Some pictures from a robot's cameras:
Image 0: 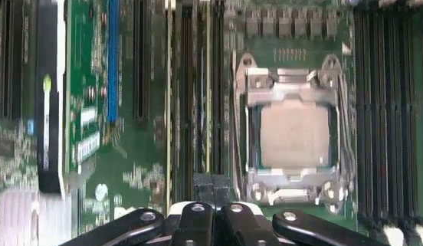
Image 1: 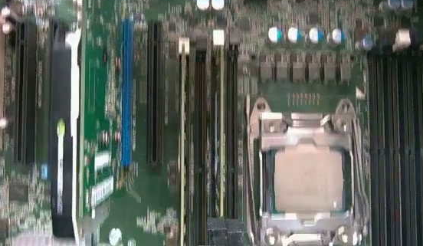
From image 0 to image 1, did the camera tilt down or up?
Up.

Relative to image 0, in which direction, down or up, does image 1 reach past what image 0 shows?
Up.

